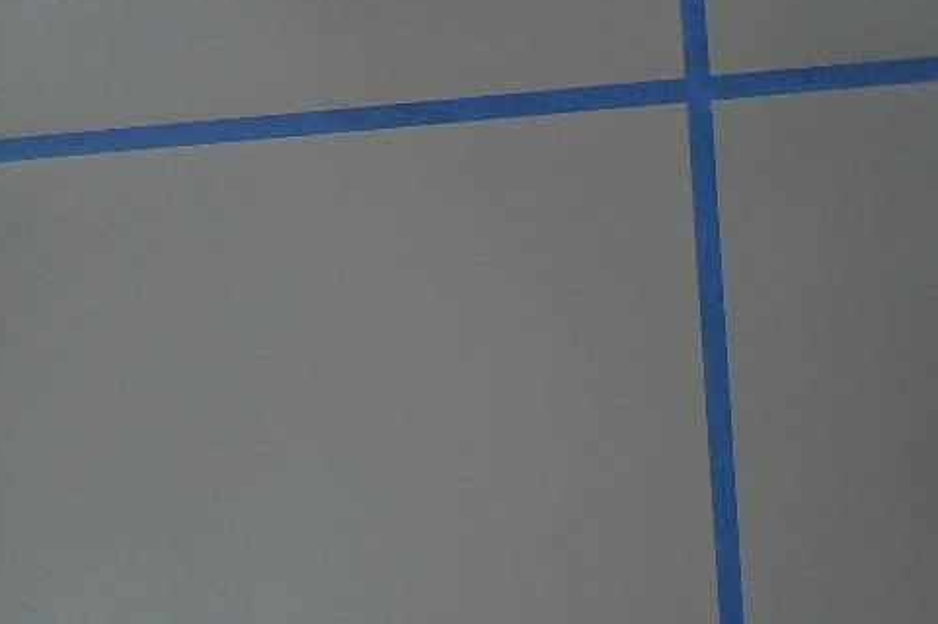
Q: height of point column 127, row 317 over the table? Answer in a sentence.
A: Relative to the table, the height of point column 127, row 317 is 0.0 centimeters.
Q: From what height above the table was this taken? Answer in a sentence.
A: The camera is 37.8 centimeters above the table.
